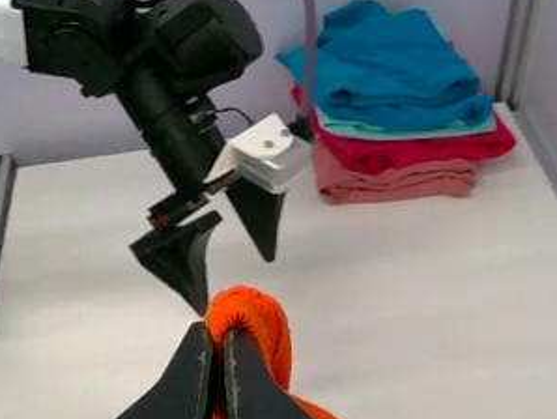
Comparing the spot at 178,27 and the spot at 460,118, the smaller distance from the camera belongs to the spot at 178,27.
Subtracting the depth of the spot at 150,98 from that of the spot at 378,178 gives 36.5 cm.
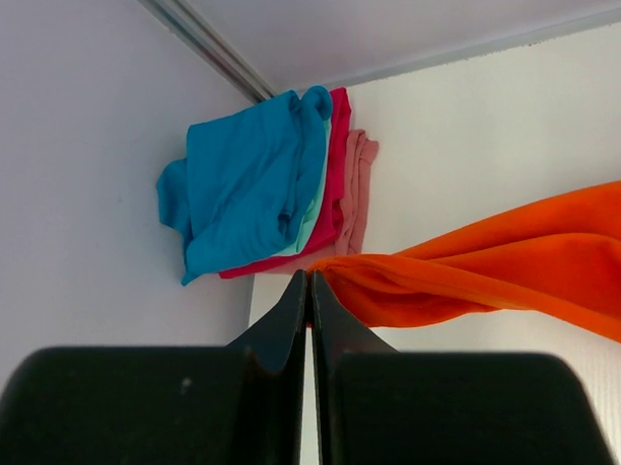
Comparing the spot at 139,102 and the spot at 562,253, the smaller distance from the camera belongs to the spot at 562,253.
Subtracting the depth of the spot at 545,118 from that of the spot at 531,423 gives -41.1 cm.
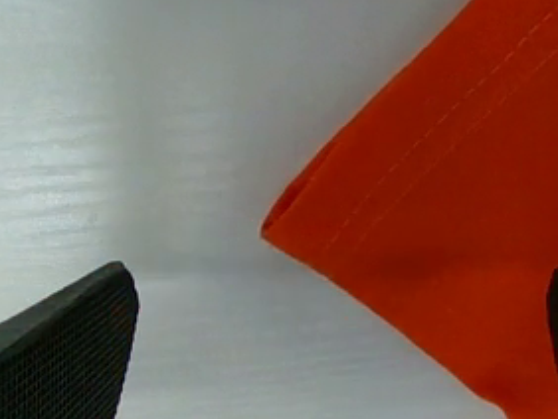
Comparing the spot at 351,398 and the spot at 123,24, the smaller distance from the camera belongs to the spot at 123,24.
